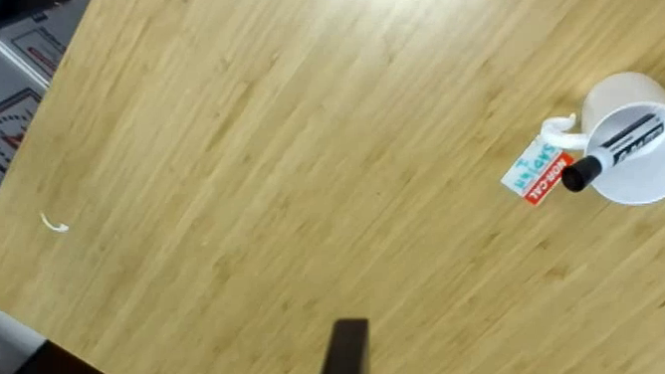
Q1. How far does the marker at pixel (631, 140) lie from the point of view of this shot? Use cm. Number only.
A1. 46.9

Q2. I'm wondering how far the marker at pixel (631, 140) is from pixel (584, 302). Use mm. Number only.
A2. 201

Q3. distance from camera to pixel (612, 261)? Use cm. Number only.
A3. 59.4

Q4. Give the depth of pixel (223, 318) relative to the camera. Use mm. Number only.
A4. 713

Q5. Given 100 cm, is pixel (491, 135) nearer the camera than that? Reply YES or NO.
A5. YES

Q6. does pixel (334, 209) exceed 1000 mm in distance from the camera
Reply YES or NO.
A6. NO

